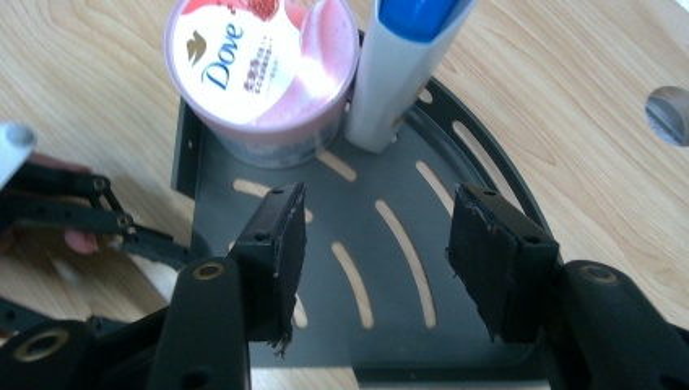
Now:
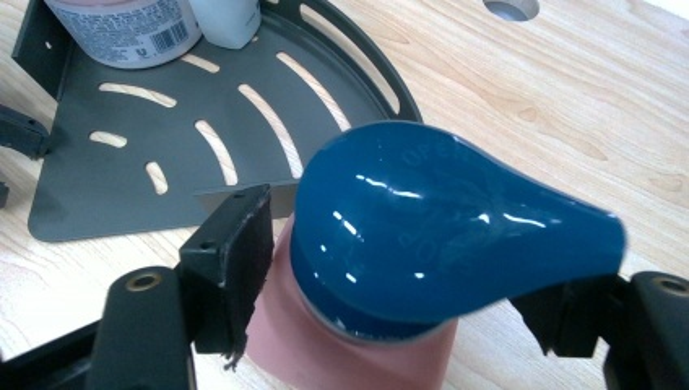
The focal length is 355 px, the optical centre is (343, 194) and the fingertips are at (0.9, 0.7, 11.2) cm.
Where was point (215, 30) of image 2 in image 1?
[359, 129]
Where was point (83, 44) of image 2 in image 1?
[222, 139]
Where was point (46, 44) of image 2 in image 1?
[188, 144]
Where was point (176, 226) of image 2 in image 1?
[317, 367]
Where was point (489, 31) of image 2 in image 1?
[645, 157]
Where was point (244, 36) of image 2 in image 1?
[387, 138]
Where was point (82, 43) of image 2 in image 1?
[221, 138]
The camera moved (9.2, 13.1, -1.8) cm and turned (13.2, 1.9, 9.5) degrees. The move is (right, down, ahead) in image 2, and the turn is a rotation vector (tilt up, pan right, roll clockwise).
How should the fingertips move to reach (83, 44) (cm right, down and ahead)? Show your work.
In image 1: (222, 139)
Lens distortion: small
With the camera's turn undone = (222, 139) rotated by (-13.2, -1.9, -9.5) degrees = (208, 243)
Parallax in y = 243 - 44 = 199 px
Pixels from centre = 243 - 194 = 49 px
Depth = (focal length · move down - pixels from centre · move ahead) / parallax = (355 · 13.1 - 49 · (-1.8)) / 199 = (4650.5 - (-88.2)) / 199 = 4738.7 / 199 = 23.8 cm
Right of the camera ≈ -17.7 cm
Down from the camera ≈ -10.2 cm
Offset = (right, down, depth) - fingertips = (-17.7, -10.2, 23.8) - (0.9, 0.7, 11.2) = (-18.6, -10.9, 12.6) cm
Would closing now pinch that exact spot? no
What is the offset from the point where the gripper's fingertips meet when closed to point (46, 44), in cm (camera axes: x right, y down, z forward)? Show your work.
In image 1: (188, 144)
Lens distortion: small
With the camera's turn undone = (188, 144) rotated by (-13.2, -1.9, -9.5) degrees = (174, 253)
Parallax in y = 253 - 44 = 209 px
Pixels from centre = 253 - 194 = 59 px
Depth = (focal length · move down - pixels from centre · move ahead) / parallax = (355 · 13.1 - 59 · (-1.8)) / 209 = (4650.5 - (-106.2)) / 209 = 4756.7 / 209 = 22.8 cm
Right of the camera ≈ -19.3 cm
Down from the camera ≈ -9.7 cm
Offset = (right, down, depth) - fingertips = (-19.3, -9.7, 22.8) - (0.9, 0.7, 11.2) = (-20.2, -10.4, 11.6) cm
Would closing now pinch that exact spot? no
